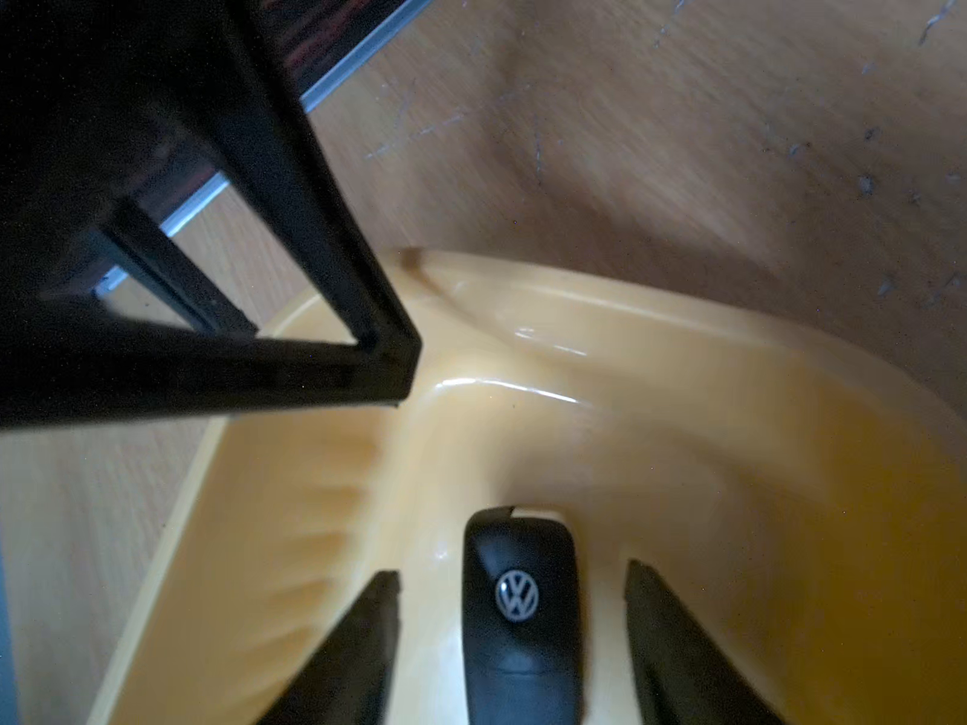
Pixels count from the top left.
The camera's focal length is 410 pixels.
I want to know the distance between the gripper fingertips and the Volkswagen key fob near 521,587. Around 19 millimetres.
